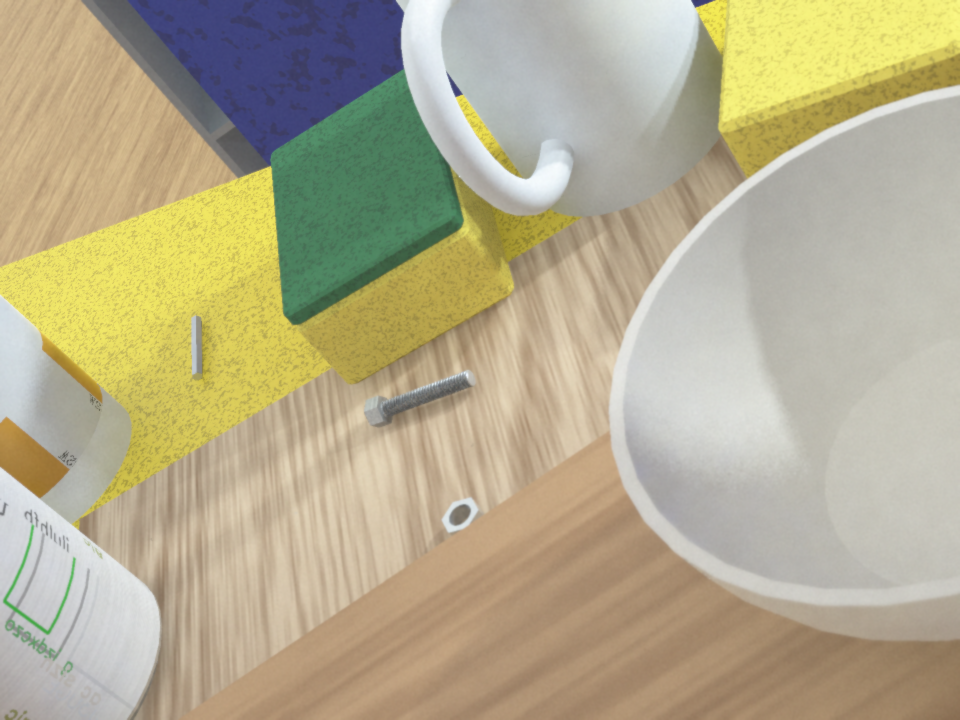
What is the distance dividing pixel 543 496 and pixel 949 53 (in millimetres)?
141

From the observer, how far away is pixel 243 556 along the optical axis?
1.387 feet

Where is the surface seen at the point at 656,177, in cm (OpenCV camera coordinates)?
(5.1, -5.2, 42.5)

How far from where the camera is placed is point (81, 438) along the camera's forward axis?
47.7cm

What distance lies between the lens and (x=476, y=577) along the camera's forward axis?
13.77 inches

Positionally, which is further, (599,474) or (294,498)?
(294,498)

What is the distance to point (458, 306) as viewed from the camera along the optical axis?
0.432 meters

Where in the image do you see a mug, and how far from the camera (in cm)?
(566, 96), 40.4 cm

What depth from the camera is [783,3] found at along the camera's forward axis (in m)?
0.391

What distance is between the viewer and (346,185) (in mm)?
453

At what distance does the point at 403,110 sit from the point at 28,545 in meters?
0.178

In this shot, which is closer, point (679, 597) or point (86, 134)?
point (679, 597)

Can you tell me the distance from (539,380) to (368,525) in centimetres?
6.1

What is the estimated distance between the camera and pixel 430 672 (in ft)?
1.110

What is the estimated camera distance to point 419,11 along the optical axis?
14.57 inches

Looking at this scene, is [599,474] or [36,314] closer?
[599,474]

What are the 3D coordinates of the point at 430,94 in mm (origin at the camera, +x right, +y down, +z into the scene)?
(-12, -67, 370)

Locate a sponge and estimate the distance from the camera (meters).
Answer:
[380, 235], 0.425 meters

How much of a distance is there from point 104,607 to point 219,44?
24.79 inches
